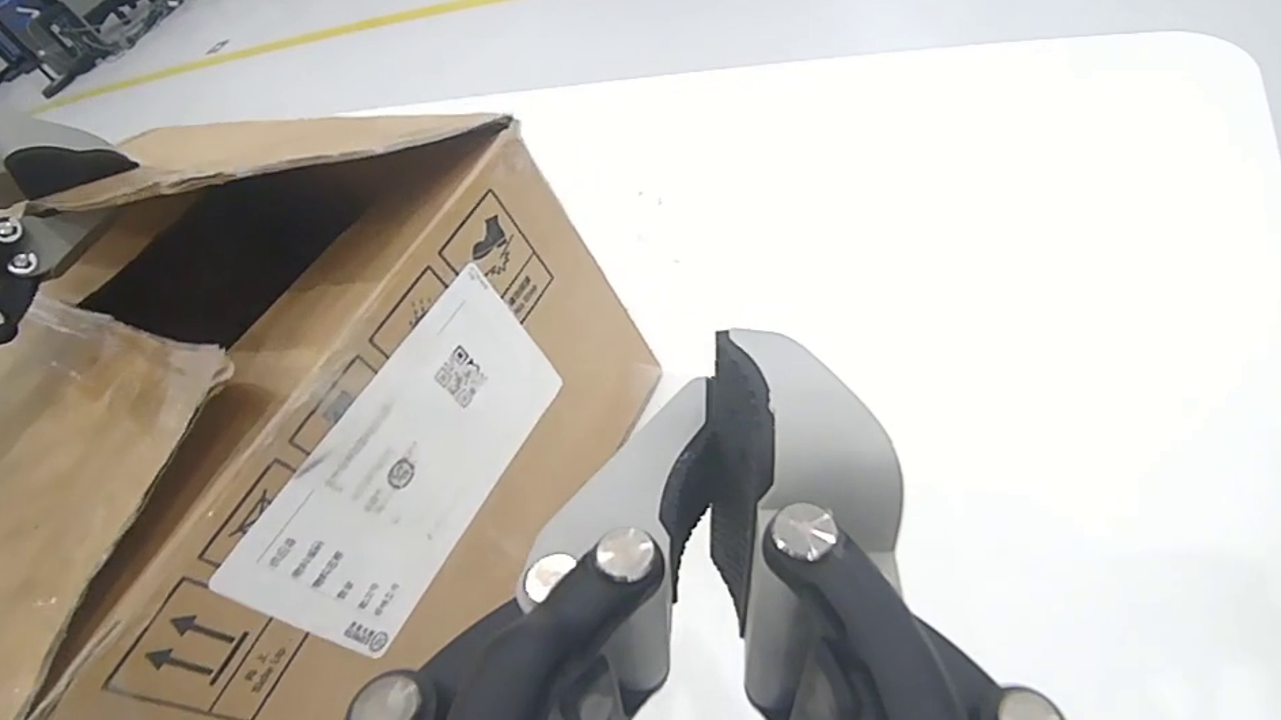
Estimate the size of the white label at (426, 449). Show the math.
Physical size ≈ 12.4 cm
Endpoints: (291, 623), (522, 326)
Size in the image = √((522 − 291)² + (623 − 326)²) = 376 px
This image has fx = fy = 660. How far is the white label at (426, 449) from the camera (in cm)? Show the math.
Depth = focal length × physical size / size in the image = 660 × 12.4 / 376 = 21.8 cm
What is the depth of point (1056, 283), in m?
0.320
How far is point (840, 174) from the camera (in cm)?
41.2
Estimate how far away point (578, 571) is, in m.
0.083
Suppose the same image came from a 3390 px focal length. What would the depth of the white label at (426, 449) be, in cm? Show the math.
Depth = focal length × physical size / size in the image = 3390 × 12.4 / 376 = 111.8 cm
